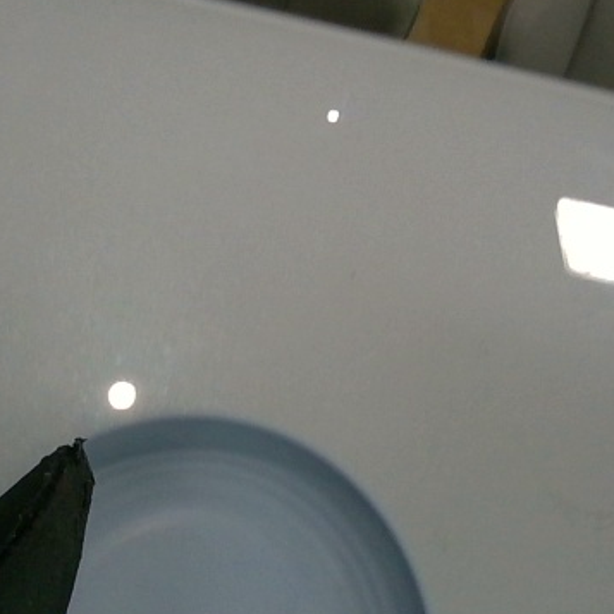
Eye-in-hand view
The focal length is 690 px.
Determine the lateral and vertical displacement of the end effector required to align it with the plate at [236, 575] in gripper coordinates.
Left: 3.1 cm, down: 19.1 cm

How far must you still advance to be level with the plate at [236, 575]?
12.2 cm

